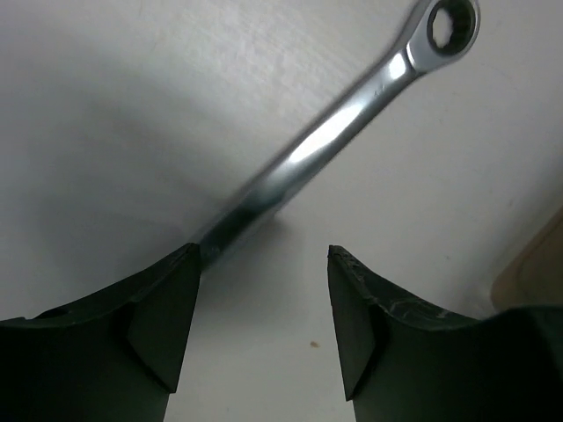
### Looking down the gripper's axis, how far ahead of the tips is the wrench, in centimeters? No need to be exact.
8 cm

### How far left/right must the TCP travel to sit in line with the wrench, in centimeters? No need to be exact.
7 cm to the right

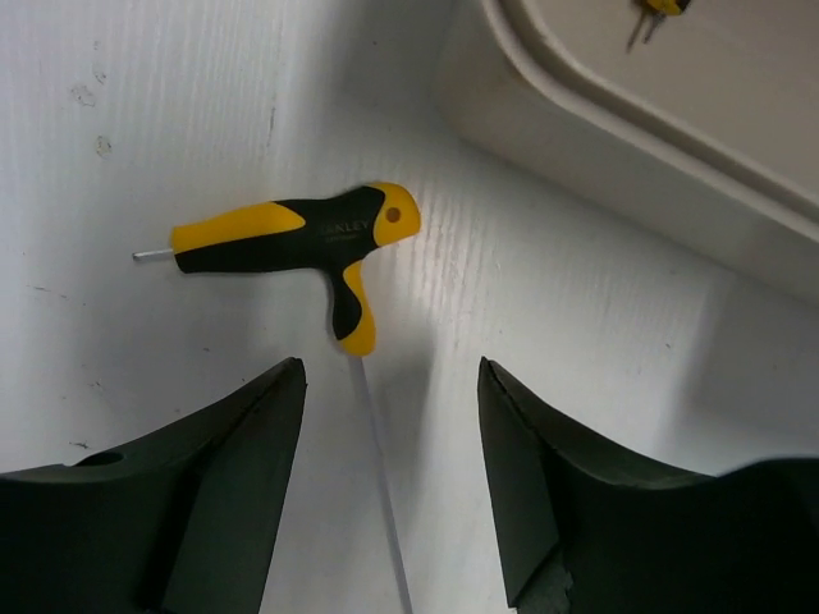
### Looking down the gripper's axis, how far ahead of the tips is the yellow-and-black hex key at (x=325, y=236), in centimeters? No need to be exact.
4 cm

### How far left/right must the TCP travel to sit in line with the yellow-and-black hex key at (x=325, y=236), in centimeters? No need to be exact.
2 cm to the left

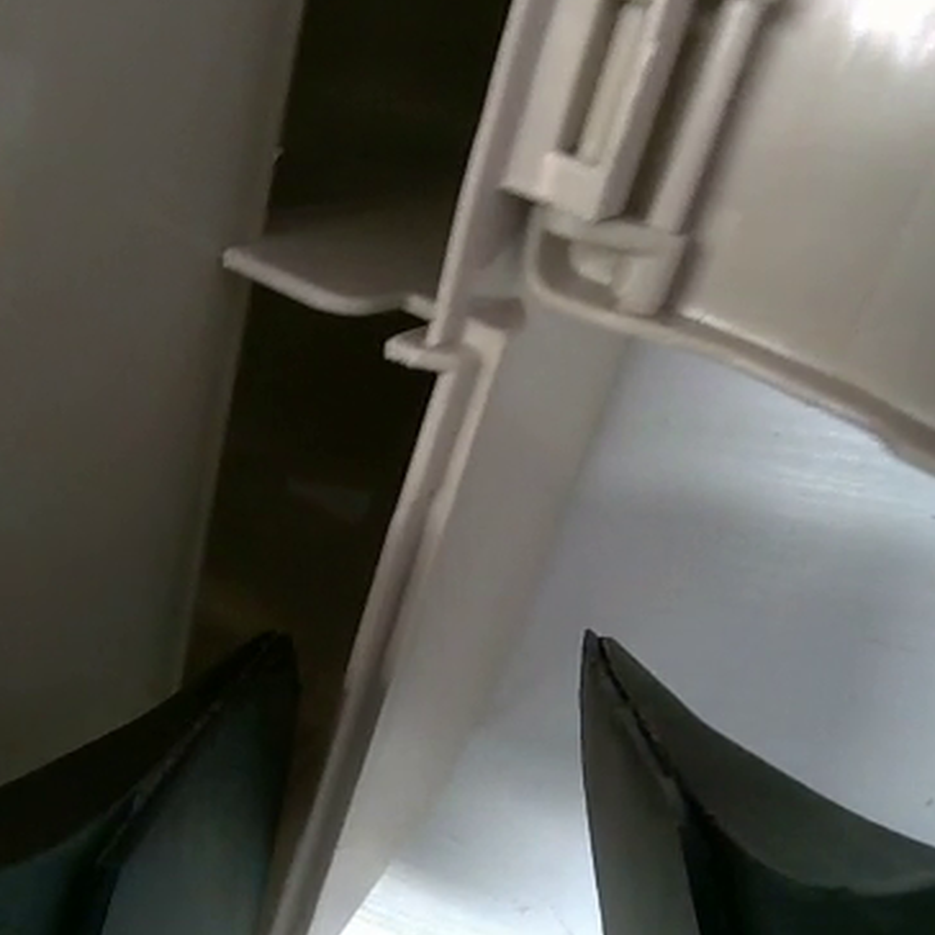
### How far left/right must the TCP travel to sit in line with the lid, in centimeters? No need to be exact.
4 cm to the right

